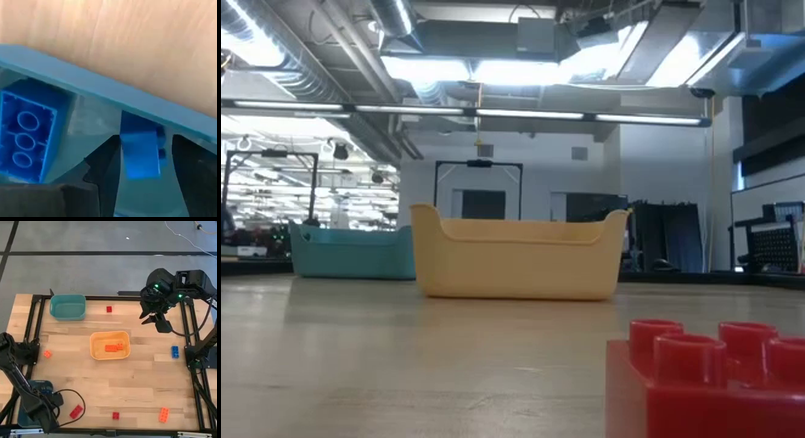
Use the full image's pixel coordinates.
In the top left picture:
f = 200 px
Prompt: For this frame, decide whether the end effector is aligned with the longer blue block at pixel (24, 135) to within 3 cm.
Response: no

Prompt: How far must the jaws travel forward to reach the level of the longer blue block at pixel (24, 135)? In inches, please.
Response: approx. 0.4 in

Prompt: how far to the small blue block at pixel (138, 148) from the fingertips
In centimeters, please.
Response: approx. 1.2 cm

